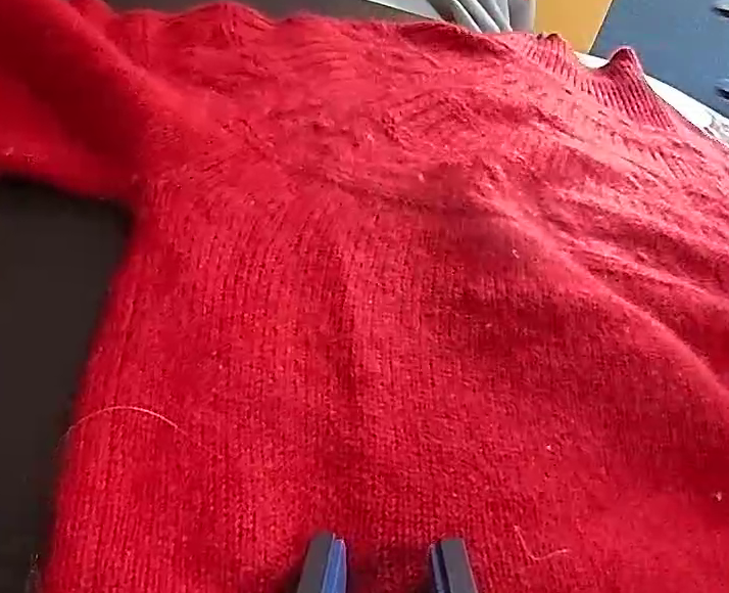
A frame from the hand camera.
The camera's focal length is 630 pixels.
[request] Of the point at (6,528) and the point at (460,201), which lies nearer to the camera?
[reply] point at (6,528)
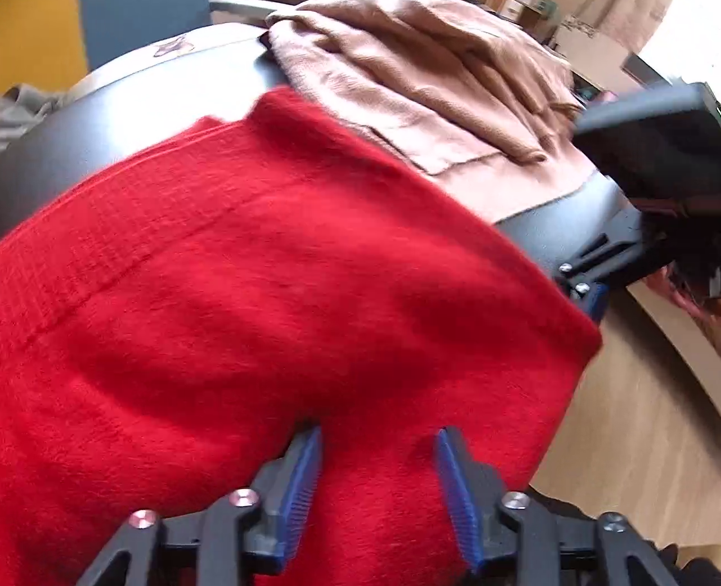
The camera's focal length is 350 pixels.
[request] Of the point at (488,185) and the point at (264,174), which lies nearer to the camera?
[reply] point at (264,174)
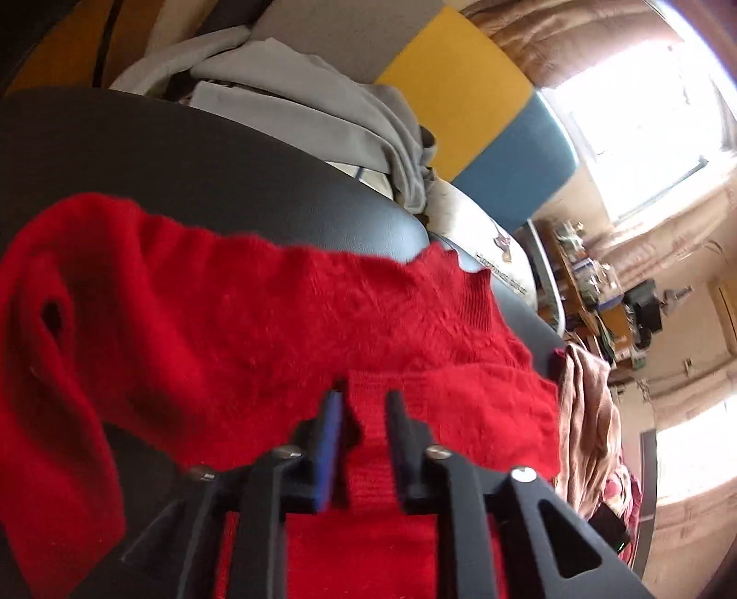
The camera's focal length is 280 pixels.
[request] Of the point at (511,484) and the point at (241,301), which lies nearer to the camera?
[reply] point at (511,484)
